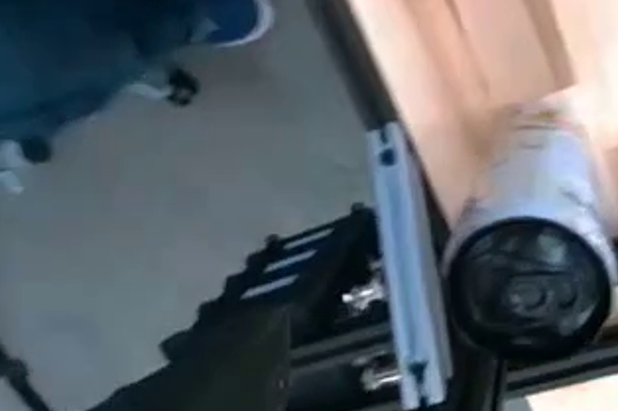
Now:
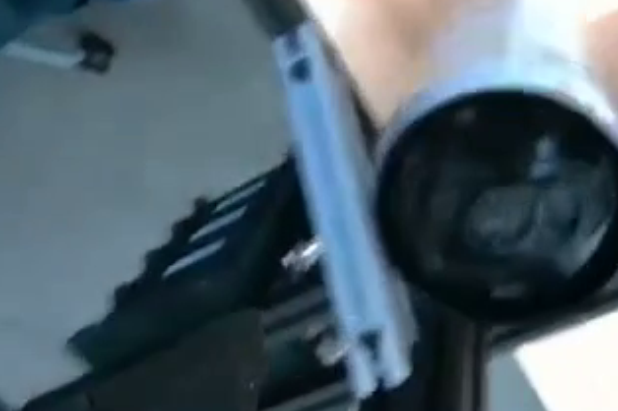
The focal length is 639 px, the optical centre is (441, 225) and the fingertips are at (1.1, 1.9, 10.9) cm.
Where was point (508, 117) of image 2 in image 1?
[537, 231]
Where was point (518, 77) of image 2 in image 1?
[545, 209]
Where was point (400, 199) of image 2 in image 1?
[462, 272]
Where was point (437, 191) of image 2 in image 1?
[487, 270]
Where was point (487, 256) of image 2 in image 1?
[513, 316]
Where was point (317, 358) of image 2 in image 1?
[361, 384]
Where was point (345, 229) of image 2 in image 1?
[408, 279]
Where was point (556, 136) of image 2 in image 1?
[565, 247]
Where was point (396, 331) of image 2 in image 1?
[438, 365]
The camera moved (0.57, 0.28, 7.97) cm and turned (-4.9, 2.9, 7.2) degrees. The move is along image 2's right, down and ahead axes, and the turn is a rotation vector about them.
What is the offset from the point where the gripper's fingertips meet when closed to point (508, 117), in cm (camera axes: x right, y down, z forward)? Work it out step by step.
Match in image 1: (537, 231)
Lens distortion: small
Without the rotation = (537, 231) rotated by (4.9, -2.9, -7.2) degrees = (501, 166)
Parallax in y = 166 − 117 = 49 px
Pixels from centre = 166 − 225 = -59 px
Depth = (focal length × move down − pixels from centre × move ahead) ÷ parallax = (639 × 0.28 − (-59) × 7.97) ÷ 49 = (178.92 − (-470.23)) ÷ 49 = 649.15 ÷ 49 = 13.2 cm
Right of the camera = (x − centre x) × depth ÷ focal length = (508 − 441) × 13.2 ÷ 639 = 1.4 cm
Down from the camera = (y − centre y) × depth ÷ focal length = (117 − 225) × 13.2 ÷ 639 = -2.2 cm
Offset = (right, down, depth) − fingertips = (1.4, -2.2, 13.2) − (1.1, 1.9, 10.9) = (0.3, -4.1, 2.3) cm
Between the fingers? no
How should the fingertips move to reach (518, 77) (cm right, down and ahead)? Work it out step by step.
Match in image 1: (545, 209)
Lens distortion: small
Without the rotation = (545, 209) rotated by (4.9, -2.9, -7.2) degrees = (506, 144)
Parallax in y = 144 − 77 = 67 px
Pixels from centre = 144 − 225 = -81 px
Depth = (focal length × move down − pixels from centre × move ahead) ÷ parallax = (639 × 0.28 − (-81) × 7.97) ÷ 67 = (178.92 − (-645.57)) ÷ 67 = 824.49 ÷ 67 = 12.3 cm
Right of the camera = (x − centre x) × depth ÷ focal length = (518 − 441) × 12.3 ÷ 639 = 1.5 cm
Down from the camera = (y − centre y) × depth ÷ focal length = (77 − 225) × 12.3 ÷ 639 = -2.8 cm
Offset = (right, down, depth) − fingertips = (1.5, -2.8, 12.3) − (1.1, 1.9, 10.9) = (0.4, -4.7, 1.4) cm
Between the fingers? no
